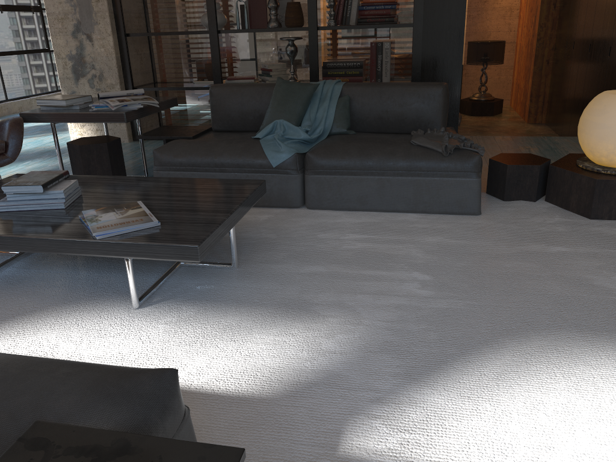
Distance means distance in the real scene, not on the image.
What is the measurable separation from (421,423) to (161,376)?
756mm

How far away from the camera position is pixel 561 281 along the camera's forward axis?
2.27 meters

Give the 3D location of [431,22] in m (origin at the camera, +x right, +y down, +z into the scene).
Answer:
(1.06, -1.78, 4.56)

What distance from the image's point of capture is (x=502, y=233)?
2.80 m

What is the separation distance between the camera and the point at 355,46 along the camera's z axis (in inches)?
210

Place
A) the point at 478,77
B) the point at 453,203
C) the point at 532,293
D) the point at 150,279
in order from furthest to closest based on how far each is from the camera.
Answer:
the point at 478,77
the point at 453,203
the point at 150,279
the point at 532,293

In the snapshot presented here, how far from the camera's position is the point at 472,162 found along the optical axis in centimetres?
299

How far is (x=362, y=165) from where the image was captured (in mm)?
3107

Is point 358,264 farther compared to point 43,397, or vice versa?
point 358,264

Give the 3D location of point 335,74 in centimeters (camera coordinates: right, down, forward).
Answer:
(27, -151, 514)

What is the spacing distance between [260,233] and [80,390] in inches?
74.2

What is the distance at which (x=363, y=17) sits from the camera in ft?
16.3

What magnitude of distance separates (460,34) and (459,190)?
6.99 feet

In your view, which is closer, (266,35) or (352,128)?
(352,128)

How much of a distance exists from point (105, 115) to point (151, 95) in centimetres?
249

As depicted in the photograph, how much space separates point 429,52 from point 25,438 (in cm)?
444

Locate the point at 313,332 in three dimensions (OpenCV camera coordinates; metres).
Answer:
(0.02, 0.37, 1.97)

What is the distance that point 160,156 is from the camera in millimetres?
3382

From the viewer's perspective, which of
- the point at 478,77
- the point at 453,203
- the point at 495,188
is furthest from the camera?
the point at 478,77

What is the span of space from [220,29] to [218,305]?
3.96 m

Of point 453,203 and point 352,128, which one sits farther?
point 352,128

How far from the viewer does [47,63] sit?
336 inches

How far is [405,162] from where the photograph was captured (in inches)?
120
